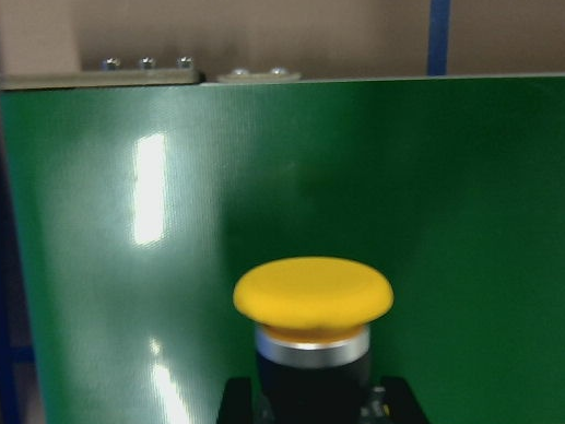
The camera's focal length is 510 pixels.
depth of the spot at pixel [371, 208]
20.6 cm

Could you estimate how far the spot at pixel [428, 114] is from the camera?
20.0 cm

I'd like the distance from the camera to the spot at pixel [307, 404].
12.9 cm

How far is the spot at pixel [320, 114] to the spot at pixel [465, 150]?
5.9 cm

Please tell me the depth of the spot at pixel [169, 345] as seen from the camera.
21.4 cm

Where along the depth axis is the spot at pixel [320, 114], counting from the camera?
19.9 cm

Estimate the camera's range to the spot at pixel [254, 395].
20.9 cm

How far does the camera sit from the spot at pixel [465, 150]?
20.2 cm

